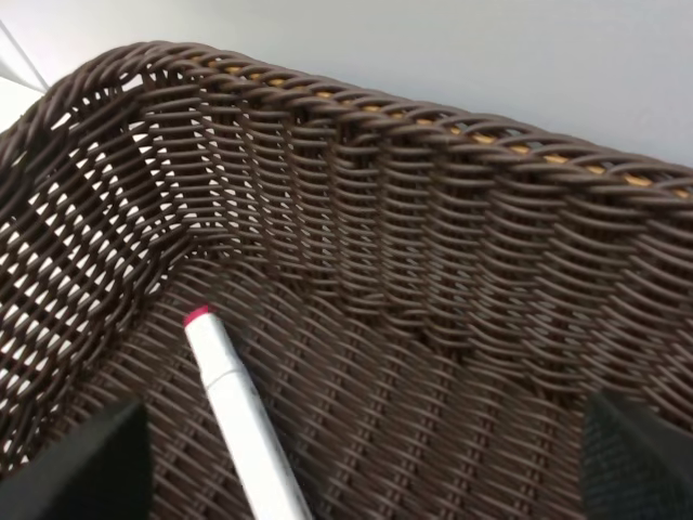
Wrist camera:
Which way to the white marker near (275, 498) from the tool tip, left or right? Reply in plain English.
Horizontally, the white marker near (275, 498) is offset from the gripper to the left.
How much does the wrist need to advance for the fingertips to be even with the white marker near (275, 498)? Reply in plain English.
Projected onto the approach axis, the distance from the fingertips to the white marker near (275, 498) comes to 14.3 centimetres.
